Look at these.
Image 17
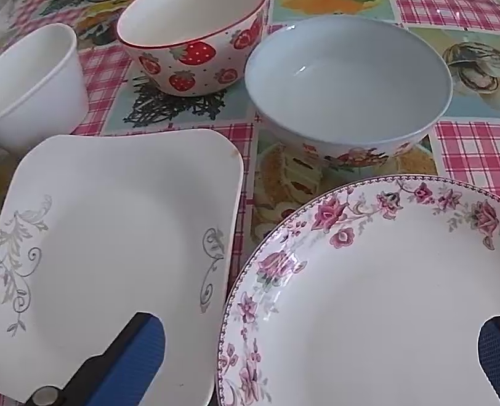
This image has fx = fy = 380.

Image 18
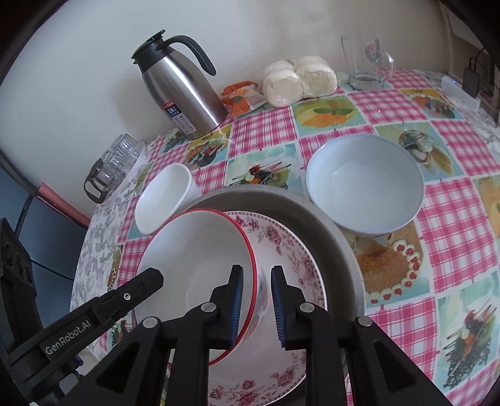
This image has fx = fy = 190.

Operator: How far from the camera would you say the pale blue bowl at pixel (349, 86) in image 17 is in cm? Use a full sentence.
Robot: The pale blue bowl at pixel (349, 86) in image 17 sits 22.1 cm from the camera.
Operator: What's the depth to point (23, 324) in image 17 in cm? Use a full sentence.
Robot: Point (23, 324) in image 17 lies at roughly 19.1 cm from the camera.
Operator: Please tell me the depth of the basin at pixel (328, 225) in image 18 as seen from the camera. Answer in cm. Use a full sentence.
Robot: The camera's distance to the basin at pixel (328, 225) in image 18 comes out to 13.1 cm.
